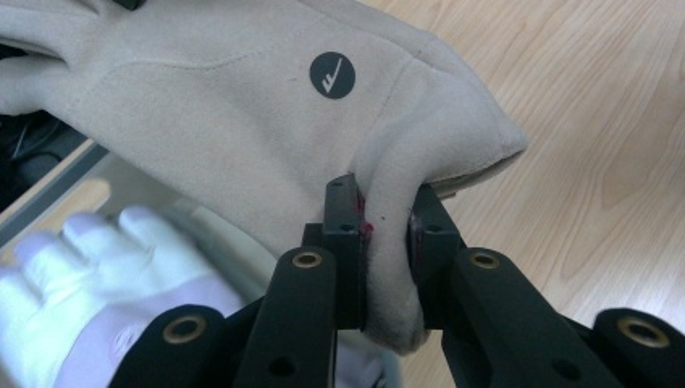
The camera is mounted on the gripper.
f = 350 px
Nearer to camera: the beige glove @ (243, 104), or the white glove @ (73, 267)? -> The beige glove
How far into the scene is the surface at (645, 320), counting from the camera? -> 0.057 m
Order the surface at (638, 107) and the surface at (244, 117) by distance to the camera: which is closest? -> The surface at (244, 117)
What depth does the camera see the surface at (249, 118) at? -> 0.139 m
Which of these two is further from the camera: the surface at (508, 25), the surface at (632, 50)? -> The surface at (508, 25)
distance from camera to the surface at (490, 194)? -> 0.253 m
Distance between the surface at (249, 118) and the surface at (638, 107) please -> 0.284 m
